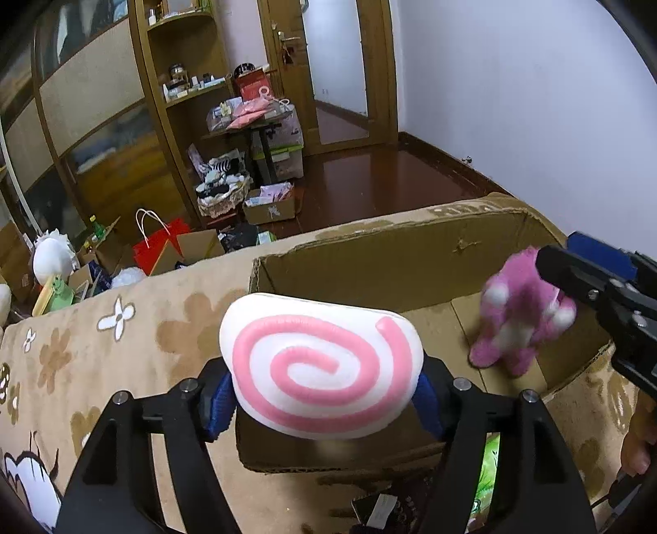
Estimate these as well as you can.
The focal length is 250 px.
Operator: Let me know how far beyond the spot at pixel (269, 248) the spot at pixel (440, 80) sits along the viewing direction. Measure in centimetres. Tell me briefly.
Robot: The spot at pixel (440, 80) is 77.1 cm farther back.
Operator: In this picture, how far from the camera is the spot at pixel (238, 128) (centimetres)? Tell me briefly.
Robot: That's 84.6 cm.
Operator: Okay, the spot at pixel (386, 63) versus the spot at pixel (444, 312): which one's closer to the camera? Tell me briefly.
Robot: The spot at pixel (444, 312) is closer to the camera.
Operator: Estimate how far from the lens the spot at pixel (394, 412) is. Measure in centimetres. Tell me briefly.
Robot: Its depth is about 7.9 cm.
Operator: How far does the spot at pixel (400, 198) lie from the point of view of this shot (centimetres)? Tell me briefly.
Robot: It's roughly 127.9 cm from the lens.
